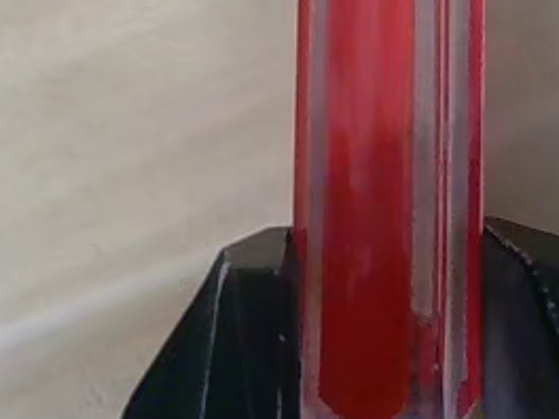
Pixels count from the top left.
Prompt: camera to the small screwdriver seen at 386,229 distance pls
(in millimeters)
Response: I'd estimate 93 millimeters.

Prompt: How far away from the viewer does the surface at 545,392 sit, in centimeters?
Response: Looks like 7.3 centimeters.

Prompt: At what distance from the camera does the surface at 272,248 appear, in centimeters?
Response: I'd say 9.5 centimeters.

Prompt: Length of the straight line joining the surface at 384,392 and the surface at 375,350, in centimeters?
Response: Somewhere around 0.5 centimeters.

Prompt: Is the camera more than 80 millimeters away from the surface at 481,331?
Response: yep

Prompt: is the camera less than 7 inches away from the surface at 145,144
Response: yep

